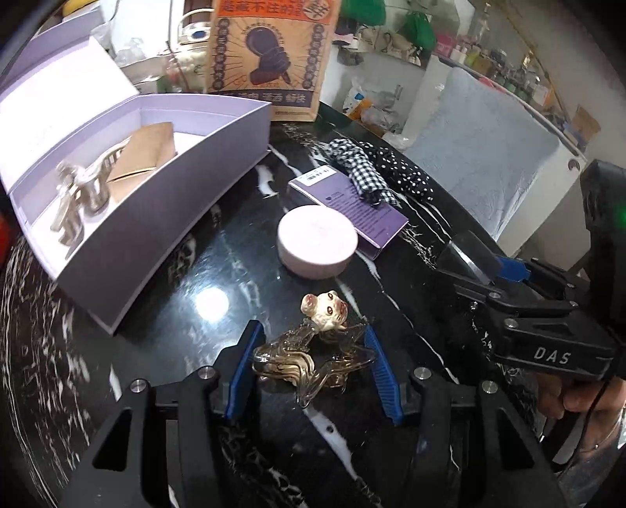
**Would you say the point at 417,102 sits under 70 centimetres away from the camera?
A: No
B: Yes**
A: No

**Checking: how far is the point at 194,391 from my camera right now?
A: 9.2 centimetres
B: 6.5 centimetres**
B: 6.5 centimetres

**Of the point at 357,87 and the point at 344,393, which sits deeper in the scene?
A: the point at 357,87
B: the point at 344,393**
A: the point at 357,87

